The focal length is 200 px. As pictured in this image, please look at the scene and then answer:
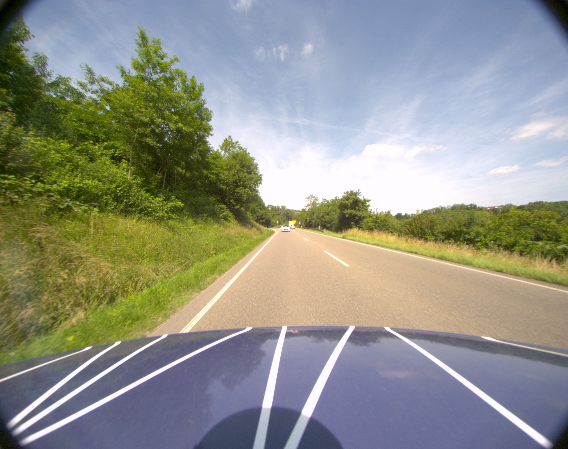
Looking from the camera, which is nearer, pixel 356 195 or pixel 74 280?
pixel 74 280

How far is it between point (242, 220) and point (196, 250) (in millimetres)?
23778

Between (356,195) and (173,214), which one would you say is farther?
(356,195)

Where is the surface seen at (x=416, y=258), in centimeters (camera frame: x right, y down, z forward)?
(629, 151, 960)

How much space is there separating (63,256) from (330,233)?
27.6 meters

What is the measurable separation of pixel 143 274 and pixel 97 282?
1.80 metres

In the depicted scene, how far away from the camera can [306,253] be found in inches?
445

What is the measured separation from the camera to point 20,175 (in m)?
6.01

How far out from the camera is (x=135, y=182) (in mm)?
10350

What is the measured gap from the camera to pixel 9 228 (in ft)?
14.8

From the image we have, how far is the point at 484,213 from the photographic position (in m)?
14.9

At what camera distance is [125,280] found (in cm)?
520

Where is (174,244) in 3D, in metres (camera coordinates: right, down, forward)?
(-4.64, 0.76, 8.37)

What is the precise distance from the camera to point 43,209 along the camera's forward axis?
5.50 m

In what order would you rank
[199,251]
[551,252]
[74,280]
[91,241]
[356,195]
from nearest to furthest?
1. [74,280]
2. [91,241]
3. [199,251]
4. [551,252]
5. [356,195]

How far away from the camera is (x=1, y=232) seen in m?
3.87

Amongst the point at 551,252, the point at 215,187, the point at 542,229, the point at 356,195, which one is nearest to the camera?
the point at 551,252

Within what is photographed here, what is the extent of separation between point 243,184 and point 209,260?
17.3 m

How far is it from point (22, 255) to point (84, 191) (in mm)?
3836

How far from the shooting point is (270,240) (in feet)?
67.6

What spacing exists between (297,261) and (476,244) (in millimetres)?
14220

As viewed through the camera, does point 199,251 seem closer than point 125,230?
No

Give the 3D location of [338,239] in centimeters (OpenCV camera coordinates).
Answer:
(564, 137, 2119)
